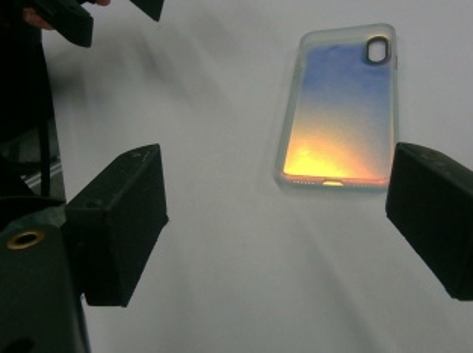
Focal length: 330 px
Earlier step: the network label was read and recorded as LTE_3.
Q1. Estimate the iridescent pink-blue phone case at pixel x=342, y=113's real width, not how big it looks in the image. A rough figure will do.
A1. Approximately 8cm.

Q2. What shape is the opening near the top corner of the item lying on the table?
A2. A rounded, elongated oval

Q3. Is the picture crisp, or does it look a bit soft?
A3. It looks a bit soft and grainy, with slightly dim lighting.

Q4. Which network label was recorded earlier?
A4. The recorded network label was LTE_3.

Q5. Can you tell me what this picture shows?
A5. A phone case with a blue-to-yellow gradient lies on a pale surface, with the black fingers of a gripper at either side.

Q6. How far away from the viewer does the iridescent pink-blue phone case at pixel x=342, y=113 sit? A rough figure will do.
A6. The camera is 23cm from the iridescent pink-blue phone case at pixel x=342, y=113.

